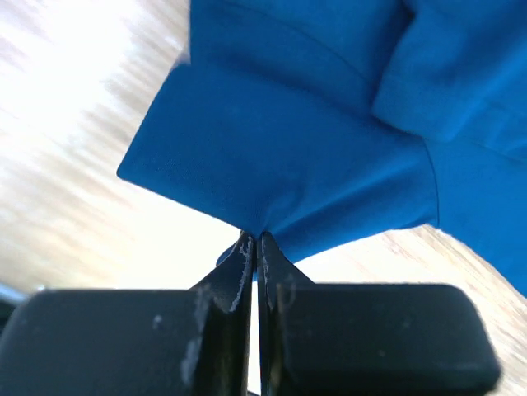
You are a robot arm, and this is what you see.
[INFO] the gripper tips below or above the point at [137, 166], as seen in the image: below
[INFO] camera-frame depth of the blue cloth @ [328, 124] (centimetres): 19.5
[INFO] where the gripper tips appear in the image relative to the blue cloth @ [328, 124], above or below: below
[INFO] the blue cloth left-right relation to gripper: right
